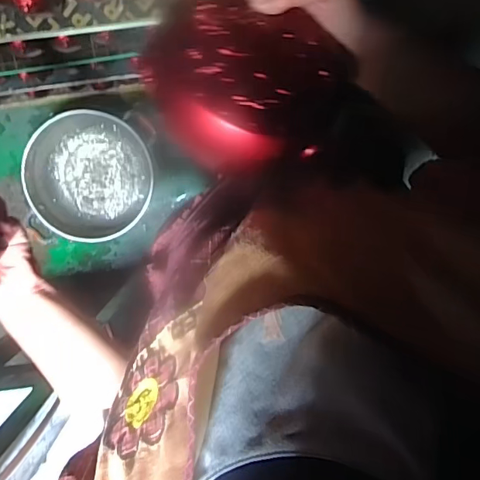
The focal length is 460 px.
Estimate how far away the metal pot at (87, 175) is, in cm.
126.8
